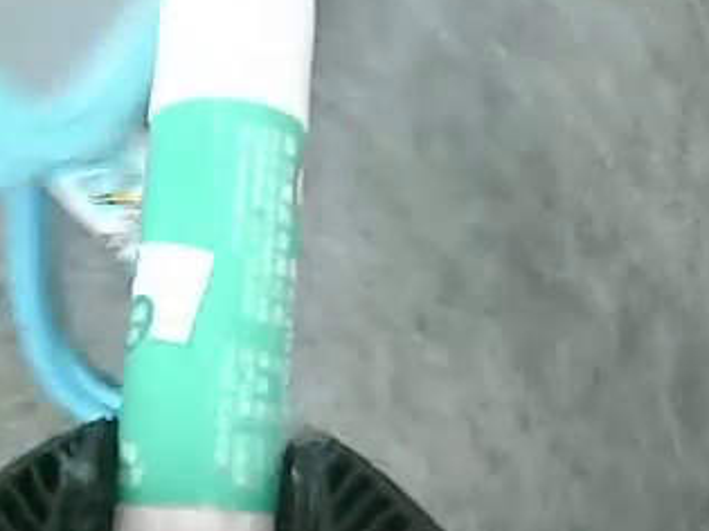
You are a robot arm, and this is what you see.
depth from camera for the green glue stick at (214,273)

about 4.8 in

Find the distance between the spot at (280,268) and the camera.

about 5.0 in

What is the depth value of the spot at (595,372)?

about 11.7 in

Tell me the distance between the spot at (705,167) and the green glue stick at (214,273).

about 8.4 in

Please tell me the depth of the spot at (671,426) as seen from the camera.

about 12.0 in

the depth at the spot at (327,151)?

about 10.8 in

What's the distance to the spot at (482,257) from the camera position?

about 11.3 in

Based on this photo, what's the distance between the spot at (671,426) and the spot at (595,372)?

about 1.1 in

